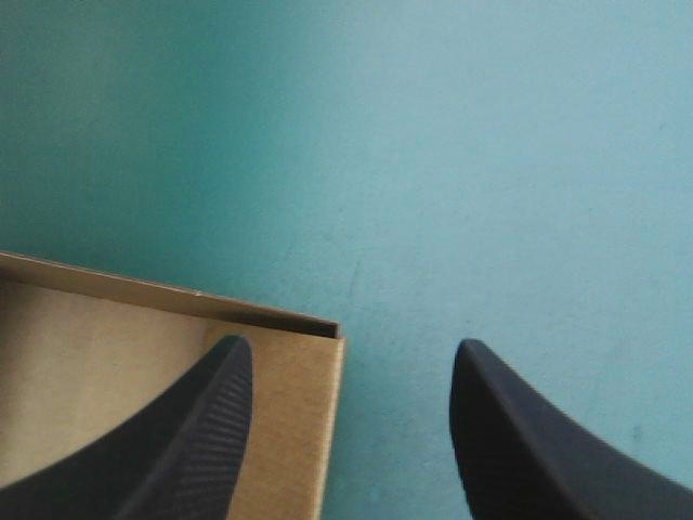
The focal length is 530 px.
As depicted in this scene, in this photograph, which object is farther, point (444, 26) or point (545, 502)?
point (444, 26)

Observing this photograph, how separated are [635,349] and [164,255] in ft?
1.019

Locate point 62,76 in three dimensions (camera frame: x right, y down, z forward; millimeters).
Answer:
(-197, -111, 377)

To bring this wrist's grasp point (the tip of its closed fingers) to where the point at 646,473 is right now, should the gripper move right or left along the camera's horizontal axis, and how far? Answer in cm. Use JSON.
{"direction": "right", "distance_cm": 3.9}

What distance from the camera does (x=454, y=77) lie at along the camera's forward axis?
15.24 inches

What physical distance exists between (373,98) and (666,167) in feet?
0.690

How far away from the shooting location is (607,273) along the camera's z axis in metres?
0.359

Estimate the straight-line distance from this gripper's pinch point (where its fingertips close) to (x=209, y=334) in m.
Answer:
0.236

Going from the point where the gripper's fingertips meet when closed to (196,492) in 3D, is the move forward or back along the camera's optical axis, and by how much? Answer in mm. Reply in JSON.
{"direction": "back", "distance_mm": 39}

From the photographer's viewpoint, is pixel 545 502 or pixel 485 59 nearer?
pixel 545 502

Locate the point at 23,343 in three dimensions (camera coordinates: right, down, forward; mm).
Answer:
(-197, 67, 331)

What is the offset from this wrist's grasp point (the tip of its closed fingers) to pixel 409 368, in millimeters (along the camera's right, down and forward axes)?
(39, 53, 218)

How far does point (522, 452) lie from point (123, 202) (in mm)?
333

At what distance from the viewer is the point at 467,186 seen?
14.58 inches

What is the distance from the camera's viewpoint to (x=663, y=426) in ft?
1.100

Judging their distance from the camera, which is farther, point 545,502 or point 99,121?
point 99,121

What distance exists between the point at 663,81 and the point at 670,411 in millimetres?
230

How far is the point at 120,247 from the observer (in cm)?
35.1

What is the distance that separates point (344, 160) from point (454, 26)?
0.133 m

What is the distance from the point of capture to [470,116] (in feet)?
1.251

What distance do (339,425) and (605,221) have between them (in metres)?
0.224

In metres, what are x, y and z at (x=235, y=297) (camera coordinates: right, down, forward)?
(-0.071, 0.041, 0.348)

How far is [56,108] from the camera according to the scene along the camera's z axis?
0.371m

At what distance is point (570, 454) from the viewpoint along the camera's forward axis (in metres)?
0.076

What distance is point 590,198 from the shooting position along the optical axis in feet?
1.217
